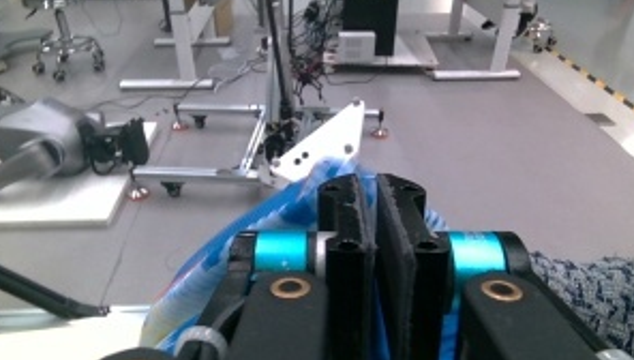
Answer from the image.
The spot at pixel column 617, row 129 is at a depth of 2.18 m.
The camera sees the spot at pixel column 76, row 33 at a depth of 3.31 m.
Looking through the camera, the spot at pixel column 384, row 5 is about 2.64 m away.
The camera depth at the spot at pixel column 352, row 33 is 2.64 m.
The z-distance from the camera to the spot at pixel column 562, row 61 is 2.98 m.
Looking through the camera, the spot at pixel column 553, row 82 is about 2.66 m away.
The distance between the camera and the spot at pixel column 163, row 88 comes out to 2.49 m.
